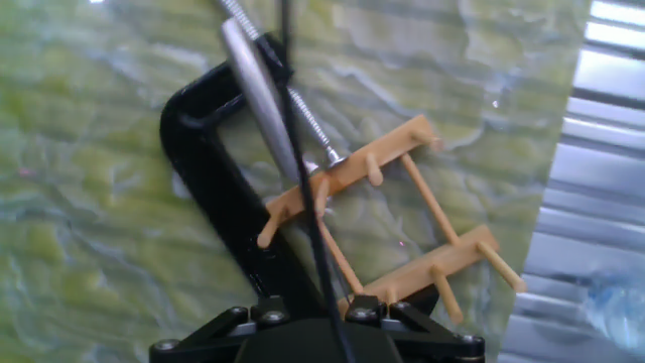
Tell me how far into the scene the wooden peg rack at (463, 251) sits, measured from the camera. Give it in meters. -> The z-distance from the camera to the wooden peg rack at (463, 251) is 0.392 meters.
